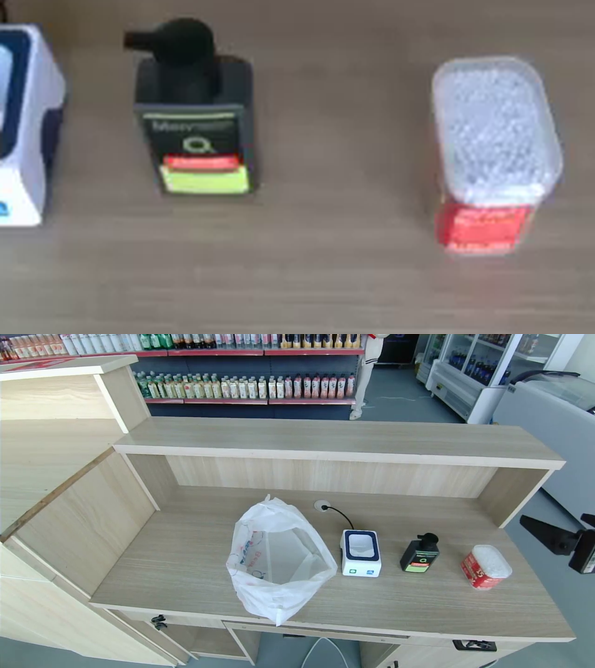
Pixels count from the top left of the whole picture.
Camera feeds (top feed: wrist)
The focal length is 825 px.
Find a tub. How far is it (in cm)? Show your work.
Location: (493, 151)
Edge pixels: (496, 56), (500, 251)
Span in pixels = sqrt((500 - 496)**2 + (251 - 56)**2) = 195 px
True span ~ 11.0 cm
Depth = focal length * true span / span in pixels = 825 * 11.0 / 195 = 46.5 cm
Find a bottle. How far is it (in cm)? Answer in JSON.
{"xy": [196, 116], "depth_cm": 42.5}
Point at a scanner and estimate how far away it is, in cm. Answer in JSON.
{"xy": [24, 164], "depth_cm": 46.8}
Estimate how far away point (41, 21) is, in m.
0.601
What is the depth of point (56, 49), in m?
0.587
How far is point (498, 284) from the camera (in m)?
0.479
